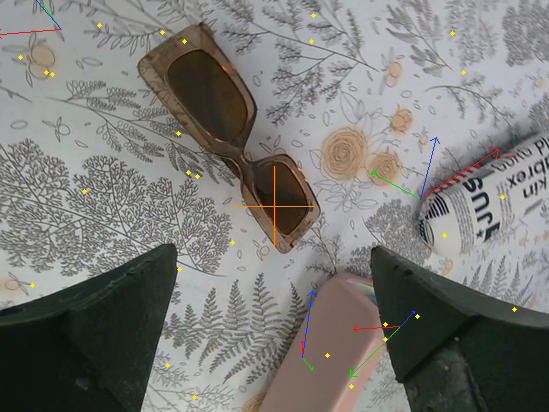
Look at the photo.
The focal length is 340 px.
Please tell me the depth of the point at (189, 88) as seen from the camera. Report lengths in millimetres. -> Approx. 175 millimetres
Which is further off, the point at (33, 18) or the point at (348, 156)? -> The point at (348, 156)
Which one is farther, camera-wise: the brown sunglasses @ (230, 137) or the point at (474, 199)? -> The point at (474, 199)
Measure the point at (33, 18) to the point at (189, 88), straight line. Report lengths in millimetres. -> Approx. 80 millimetres
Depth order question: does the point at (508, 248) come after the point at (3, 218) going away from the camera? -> Yes
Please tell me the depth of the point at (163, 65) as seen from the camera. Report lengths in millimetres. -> Approx. 167 millimetres
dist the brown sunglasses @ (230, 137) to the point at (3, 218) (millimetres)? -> Approx. 133 millimetres
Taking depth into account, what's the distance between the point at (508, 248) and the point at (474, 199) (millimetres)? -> Approx. 144 millimetres
